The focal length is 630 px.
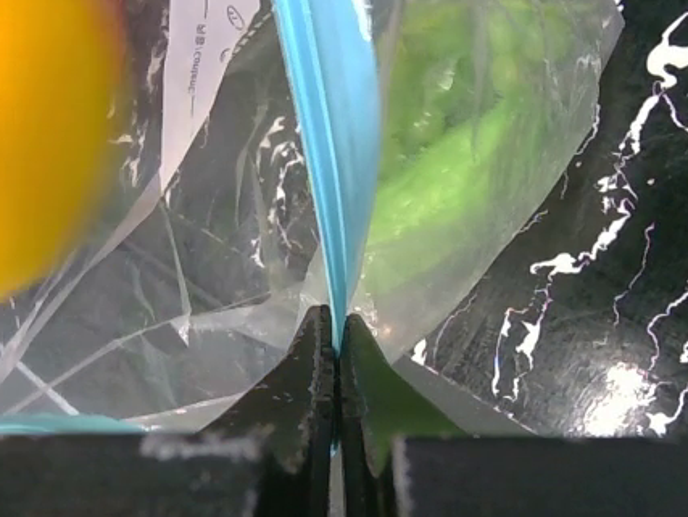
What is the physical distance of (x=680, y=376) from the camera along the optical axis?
0.272m

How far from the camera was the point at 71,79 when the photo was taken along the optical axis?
9.2 centimetres

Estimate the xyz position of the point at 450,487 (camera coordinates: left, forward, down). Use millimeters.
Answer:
(-6, 33, 12)

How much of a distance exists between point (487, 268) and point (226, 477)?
28.4 cm

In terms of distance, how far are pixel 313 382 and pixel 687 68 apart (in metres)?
0.247

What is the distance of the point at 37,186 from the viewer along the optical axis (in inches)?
3.74

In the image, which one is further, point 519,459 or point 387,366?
point 387,366

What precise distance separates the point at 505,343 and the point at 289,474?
0.277 m

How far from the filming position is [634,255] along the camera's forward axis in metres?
0.279

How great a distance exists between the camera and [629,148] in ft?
0.915

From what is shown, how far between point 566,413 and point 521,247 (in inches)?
3.15

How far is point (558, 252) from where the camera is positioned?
0.294 metres

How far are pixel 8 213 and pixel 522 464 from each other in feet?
0.283

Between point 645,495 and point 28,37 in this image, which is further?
point 28,37

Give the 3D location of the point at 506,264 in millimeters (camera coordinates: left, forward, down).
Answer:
(-79, 305, 3)

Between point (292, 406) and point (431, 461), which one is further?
point (292, 406)

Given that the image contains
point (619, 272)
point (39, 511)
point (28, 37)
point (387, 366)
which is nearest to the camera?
point (39, 511)

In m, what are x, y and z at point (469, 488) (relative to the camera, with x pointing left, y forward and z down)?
(-0.007, 0.033, 0.012)

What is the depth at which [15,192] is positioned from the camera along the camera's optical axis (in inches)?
3.64

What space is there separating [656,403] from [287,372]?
0.756 ft

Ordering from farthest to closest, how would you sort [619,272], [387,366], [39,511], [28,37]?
[619,272] → [387,366] → [28,37] → [39,511]

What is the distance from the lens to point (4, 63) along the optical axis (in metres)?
0.081

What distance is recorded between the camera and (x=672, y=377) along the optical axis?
273 millimetres
